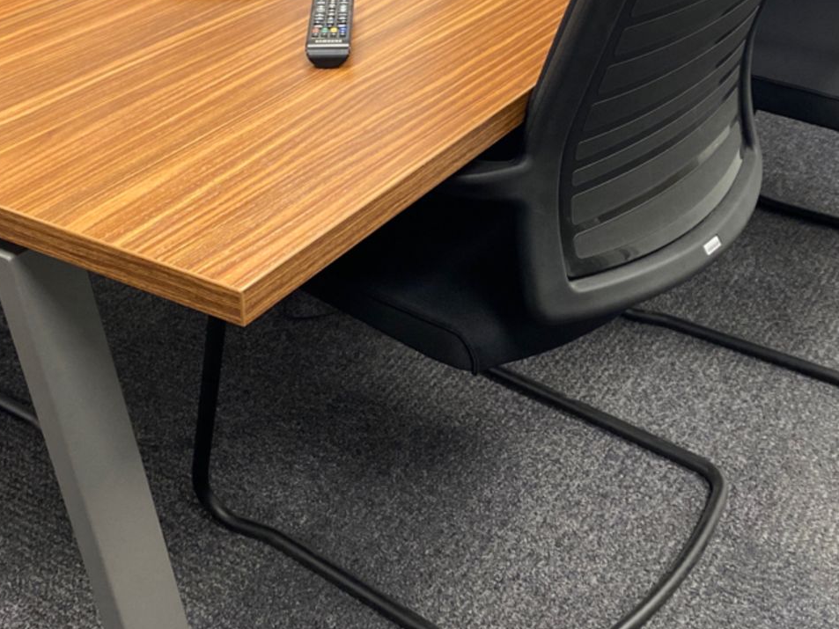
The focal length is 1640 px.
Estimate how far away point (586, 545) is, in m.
1.909
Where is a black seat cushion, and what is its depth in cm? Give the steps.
Position in the image: (445, 285)
Edge pixels: (344, 255), (594, 329)
Span in the image = sqrt((594 - 344)^2 + (329 - 255)^2) = 261 px
True span ≈ 26.4 cm
Distance from the camera = focal length * true span / span in the image = 1640 * 26.4 / 261 = 165.9 cm
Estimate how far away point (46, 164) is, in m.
1.391
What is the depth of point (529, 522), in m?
1.945
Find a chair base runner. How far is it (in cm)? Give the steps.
Position in the image: (416, 618)
Edge pixels: (194, 471), (685, 573)
Span in the image = sqrt((685 - 194)^2 + (573 - 471)^2) = 501 px
True span ≈ 56.5 cm
Distance from the camera = focal length * true span / span in the image = 1640 * 56.5 / 501 = 185.0 cm
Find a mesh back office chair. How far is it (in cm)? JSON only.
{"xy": [592, 182], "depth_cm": 156.7}
